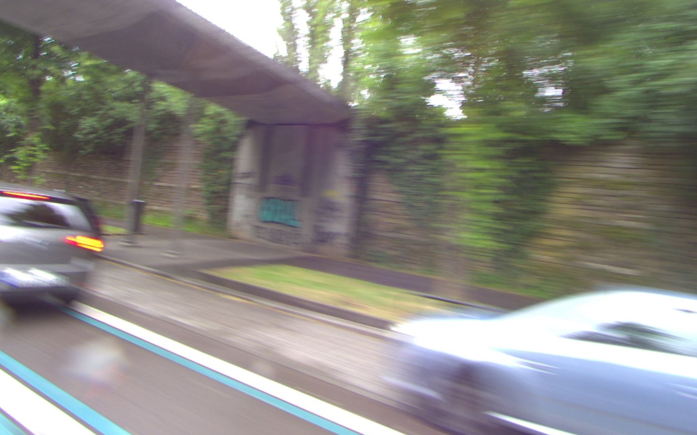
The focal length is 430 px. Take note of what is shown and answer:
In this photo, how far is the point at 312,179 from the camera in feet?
48.3

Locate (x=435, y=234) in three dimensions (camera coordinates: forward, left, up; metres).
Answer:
(12.94, -2.59, -0.49)

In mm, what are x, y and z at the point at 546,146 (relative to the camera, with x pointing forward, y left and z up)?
(11740, -5354, 1838)

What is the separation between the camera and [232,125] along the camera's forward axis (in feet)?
56.6

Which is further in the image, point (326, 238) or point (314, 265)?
point (326, 238)

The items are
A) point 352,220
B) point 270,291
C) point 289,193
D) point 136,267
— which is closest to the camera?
point 270,291

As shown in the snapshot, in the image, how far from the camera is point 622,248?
10.5 m

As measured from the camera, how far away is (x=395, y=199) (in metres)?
13.9

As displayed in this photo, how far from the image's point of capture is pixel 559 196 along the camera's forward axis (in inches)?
450

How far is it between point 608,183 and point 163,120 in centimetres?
2016

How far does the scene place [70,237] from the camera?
16.3 ft

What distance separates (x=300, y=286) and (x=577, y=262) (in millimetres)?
7303

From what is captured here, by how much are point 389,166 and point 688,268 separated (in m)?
8.16

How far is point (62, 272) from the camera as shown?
4.84 metres

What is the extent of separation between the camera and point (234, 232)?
1703 cm

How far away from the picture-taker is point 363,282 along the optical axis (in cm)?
975

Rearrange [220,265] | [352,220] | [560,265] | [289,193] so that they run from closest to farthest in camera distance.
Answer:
[220,265]
[560,265]
[352,220]
[289,193]

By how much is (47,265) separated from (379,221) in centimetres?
1019

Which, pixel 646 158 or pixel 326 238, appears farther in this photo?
pixel 326 238

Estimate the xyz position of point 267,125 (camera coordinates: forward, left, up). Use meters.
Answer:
(16.08, 3.03, 3.31)

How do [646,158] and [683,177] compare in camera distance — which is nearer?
[683,177]

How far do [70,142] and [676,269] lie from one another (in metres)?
28.6

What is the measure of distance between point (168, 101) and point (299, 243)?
370 inches
